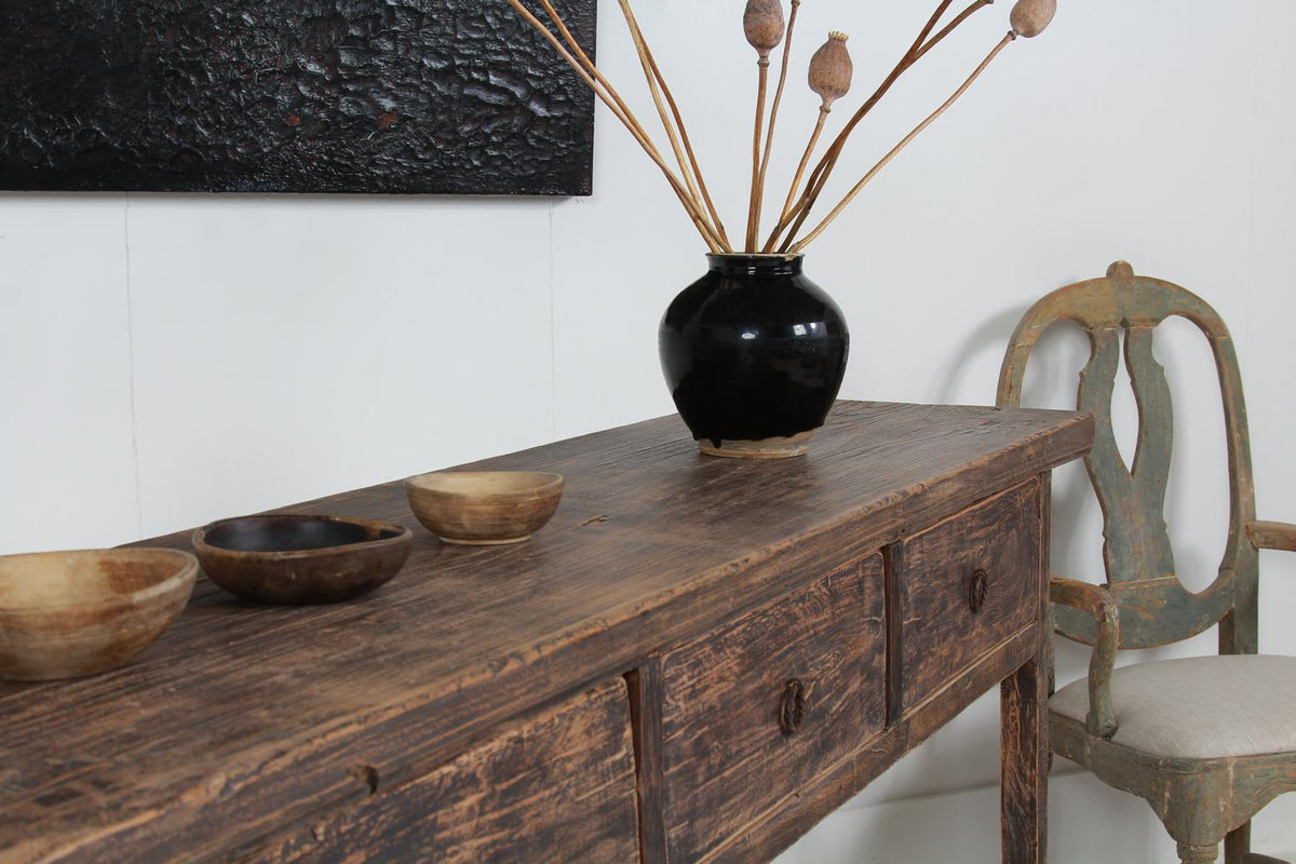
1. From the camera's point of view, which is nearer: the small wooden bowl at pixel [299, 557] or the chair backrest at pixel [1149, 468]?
the small wooden bowl
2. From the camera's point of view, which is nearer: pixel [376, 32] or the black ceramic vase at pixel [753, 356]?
the black ceramic vase at pixel [753, 356]
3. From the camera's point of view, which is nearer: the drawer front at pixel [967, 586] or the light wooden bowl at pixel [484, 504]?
the light wooden bowl
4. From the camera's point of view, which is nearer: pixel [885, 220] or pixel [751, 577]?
pixel [751, 577]
